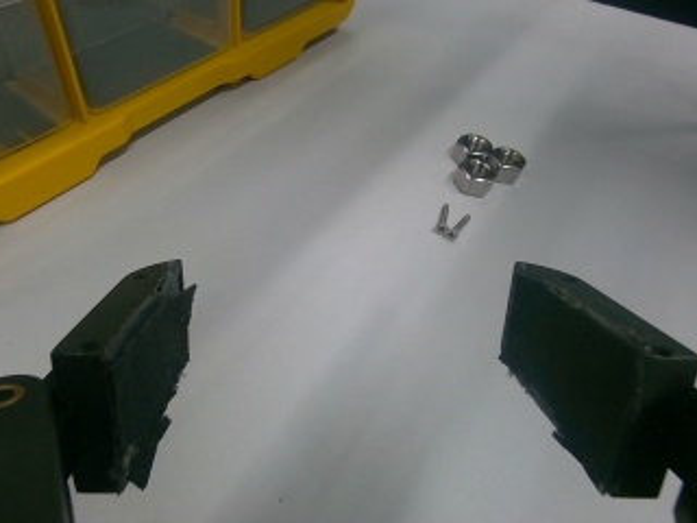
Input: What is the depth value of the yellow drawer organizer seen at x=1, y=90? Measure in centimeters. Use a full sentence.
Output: The yellow drawer organizer seen at x=1, y=90 sits 21.2 centimeters from the camera.
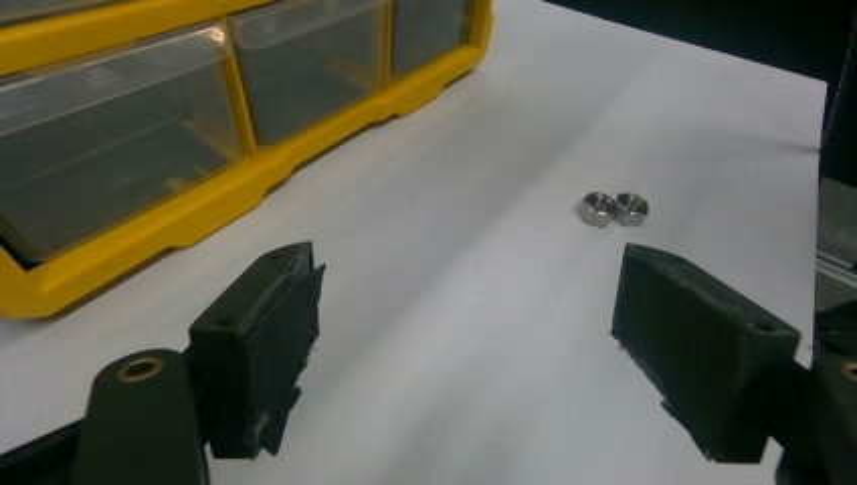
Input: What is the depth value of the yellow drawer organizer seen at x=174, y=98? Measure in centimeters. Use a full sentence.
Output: The yellow drawer organizer seen at x=174, y=98 sits 20.9 centimeters from the camera.
